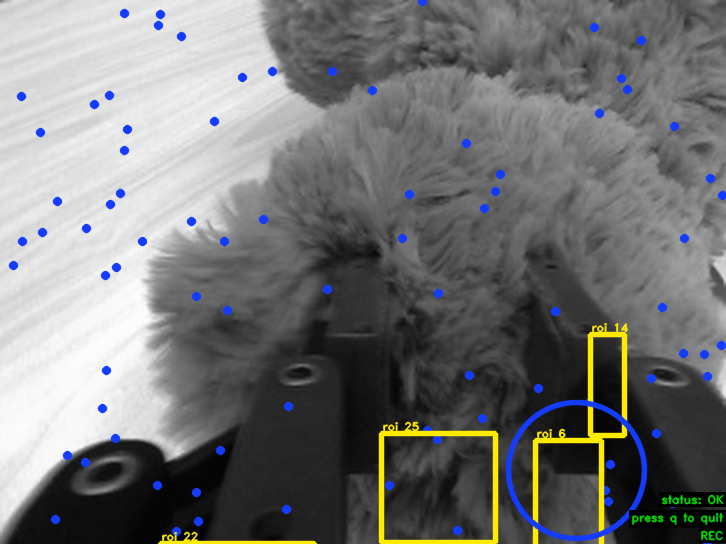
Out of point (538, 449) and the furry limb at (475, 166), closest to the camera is point (538, 449).
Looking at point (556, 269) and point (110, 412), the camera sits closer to point (556, 269).
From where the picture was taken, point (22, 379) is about 7.4 in away.
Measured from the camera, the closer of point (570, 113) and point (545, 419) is point (545, 419).
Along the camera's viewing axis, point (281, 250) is 4.1 in out.
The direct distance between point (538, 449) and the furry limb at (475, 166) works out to 2.2 in.
